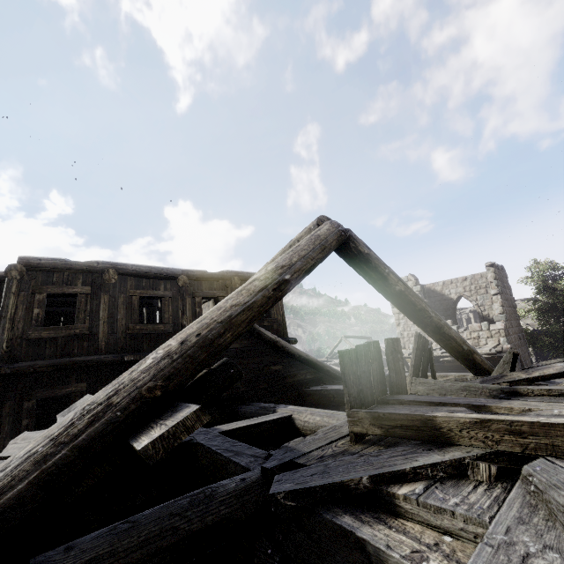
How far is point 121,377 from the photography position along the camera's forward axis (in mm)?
2268

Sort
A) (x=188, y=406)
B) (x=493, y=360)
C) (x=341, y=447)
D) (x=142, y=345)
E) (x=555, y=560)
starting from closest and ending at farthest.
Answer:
(x=555, y=560)
(x=188, y=406)
(x=341, y=447)
(x=142, y=345)
(x=493, y=360)

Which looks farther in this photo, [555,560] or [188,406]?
[188,406]

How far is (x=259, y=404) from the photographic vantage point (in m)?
6.81

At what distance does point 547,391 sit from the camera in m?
2.39

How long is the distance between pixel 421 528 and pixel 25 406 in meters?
8.96

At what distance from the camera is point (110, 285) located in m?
8.86

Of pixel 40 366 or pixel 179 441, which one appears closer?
pixel 179 441

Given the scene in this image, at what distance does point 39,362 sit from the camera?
7.22 metres

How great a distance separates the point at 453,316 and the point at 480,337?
6.35 m

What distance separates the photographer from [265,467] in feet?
8.20

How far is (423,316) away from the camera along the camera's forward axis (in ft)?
17.1

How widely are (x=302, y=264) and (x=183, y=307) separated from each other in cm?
752

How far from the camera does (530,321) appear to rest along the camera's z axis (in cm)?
2666

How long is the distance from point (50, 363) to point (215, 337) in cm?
731

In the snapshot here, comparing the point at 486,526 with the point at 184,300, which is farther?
the point at 184,300

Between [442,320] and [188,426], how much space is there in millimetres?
5116

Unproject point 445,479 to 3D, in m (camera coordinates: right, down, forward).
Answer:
(1.10, 1.33, 1.89)

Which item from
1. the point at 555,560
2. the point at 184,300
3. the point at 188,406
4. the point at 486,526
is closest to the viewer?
the point at 555,560

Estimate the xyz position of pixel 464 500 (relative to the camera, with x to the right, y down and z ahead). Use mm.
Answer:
(1055, 1263, 1627)

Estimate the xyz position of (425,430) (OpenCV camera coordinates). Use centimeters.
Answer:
(117, 121, 230)

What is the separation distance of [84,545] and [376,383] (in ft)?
9.19

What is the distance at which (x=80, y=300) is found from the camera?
27.0 feet
